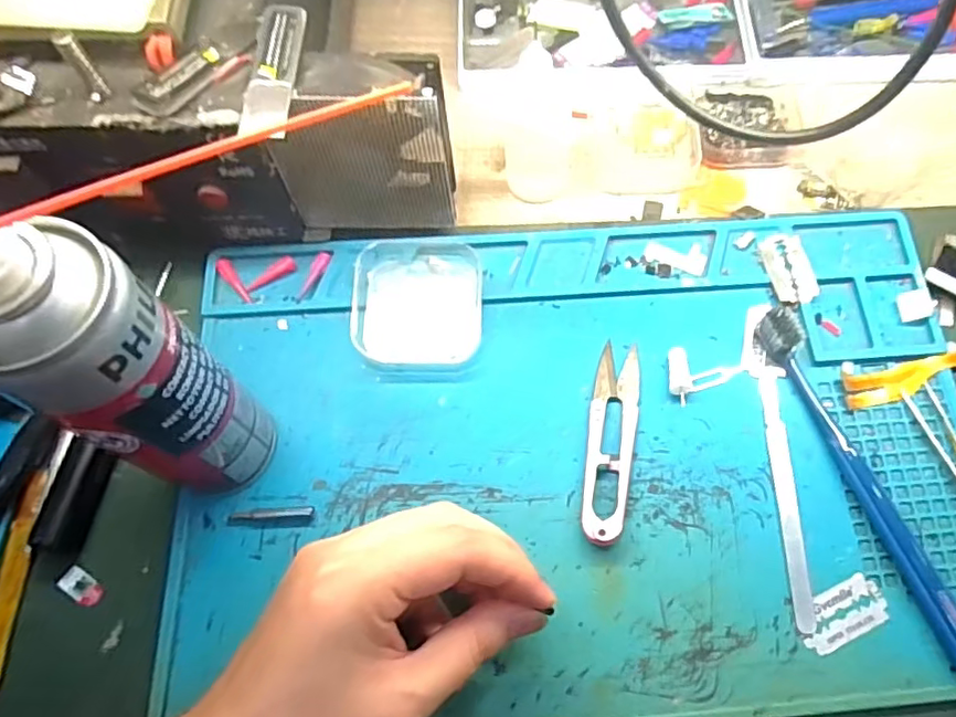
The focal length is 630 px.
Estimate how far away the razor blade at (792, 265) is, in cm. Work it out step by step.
Edge pixels: (773, 234), (804, 304)
Real size ≈ 4.0 cm
Size in pixels = √((804 − 773)² + (304 − 234)²) = 77 px
Distance = focal length × real size ÷ size in pixels = 630 × 4.0 ÷ 77 = 32.7 cm
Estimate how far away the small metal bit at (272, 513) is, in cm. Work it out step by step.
Edge pixels: (229, 517), (314, 512)
Real size ≈ 3.9 cm
Size in pixels = √((314 − 229)² + (517 − 512)²) = 85 px
Distance = focal length × real size ÷ size in pixels = 630 × 3.9 ÷ 85 = 28.9 cm
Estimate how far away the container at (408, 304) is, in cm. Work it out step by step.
Edge pixels: (351, 304), (482, 304)
Real size ≈ 6.6 cm
Size in pixels = 482 − 351 = 131 px
Distance = focal length × real size ÷ size in pixels = 630 × 6.6 ÷ 131 = 31.7 cm
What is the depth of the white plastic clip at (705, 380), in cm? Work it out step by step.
Edge pixels: (667, 370), (743, 370)
Real size ≈ 3.8 cm
Size in pixels = 743 − 667 = 76 px
Distance = focal length × real size ÷ size in pixels = 630 × 3.8 ÷ 76 = 31.5 cm
